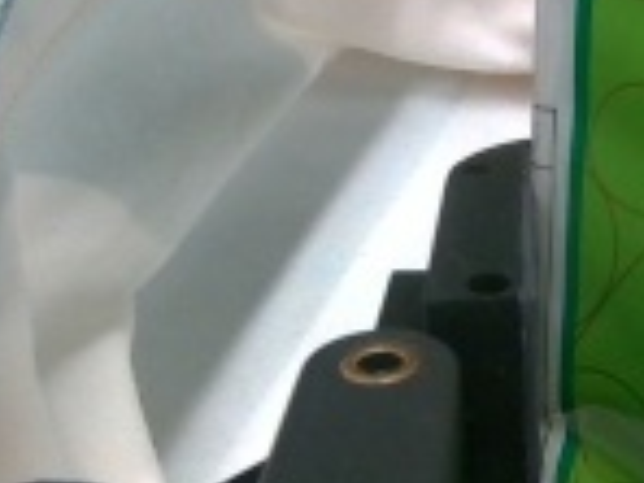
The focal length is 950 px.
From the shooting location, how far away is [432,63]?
1.058 feet

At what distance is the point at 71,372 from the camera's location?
0.676 feet

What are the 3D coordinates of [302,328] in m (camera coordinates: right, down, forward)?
(-0.004, 0.025, 0.282)

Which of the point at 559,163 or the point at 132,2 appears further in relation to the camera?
the point at 132,2

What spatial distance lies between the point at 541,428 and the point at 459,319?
1.6 cm

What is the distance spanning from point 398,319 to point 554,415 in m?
0.018

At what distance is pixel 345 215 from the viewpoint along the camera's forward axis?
0.306 metres

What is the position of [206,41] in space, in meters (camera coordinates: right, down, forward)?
(-0.030, -0.055, 0.275)

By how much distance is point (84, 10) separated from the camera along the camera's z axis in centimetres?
19.0

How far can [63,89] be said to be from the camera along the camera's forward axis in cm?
22.6

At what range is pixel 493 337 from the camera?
0.082 metres

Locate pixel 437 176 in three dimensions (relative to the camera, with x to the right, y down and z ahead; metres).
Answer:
(0.039, -0.022, 0.316)

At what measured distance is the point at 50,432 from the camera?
18.4cm

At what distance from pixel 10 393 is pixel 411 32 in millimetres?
186

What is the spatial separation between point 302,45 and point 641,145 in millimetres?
233

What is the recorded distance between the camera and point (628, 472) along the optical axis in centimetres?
9.1

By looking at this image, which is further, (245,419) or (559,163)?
(245,419)

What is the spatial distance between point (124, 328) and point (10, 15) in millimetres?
84

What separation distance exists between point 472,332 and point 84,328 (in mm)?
149

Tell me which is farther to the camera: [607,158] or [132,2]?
[132,2]

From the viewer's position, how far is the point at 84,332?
0.218 m
